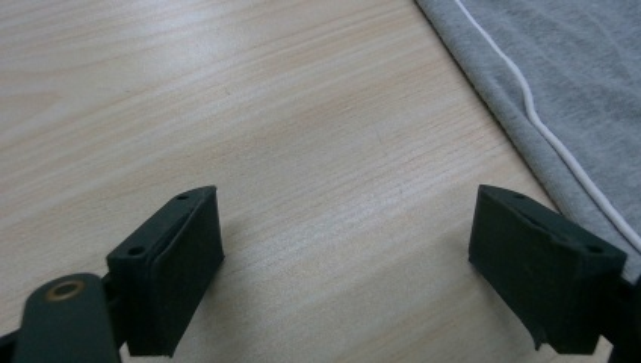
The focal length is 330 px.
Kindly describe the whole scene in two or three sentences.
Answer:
A pale surface with a wood-grain pattern fills most of the view, and two dark gripper jaws extend in from the lower left and lower right with an open space between them. A grey piece of cloth with a thin white line of cord or piping along it lies in the upper right, continuing beyond the edge of the picture.
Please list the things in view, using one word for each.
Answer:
Gripper, table, fabric.
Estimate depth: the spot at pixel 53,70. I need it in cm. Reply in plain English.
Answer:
In this image, the depth of the spot at pixel 53,70 is roughly 13.8 centimetres.
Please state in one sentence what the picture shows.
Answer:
The picture shows the two dark jaws of an open gripper above a light wood-grain surface, with a piece of grey fabric bearing a white cord or piping at the upper right.
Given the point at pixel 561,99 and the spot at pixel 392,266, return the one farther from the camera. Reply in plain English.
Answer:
Looking at the point at pixel 561,99 and the spot at pixel 392,266, the one further back is the point at pixel 561,99.
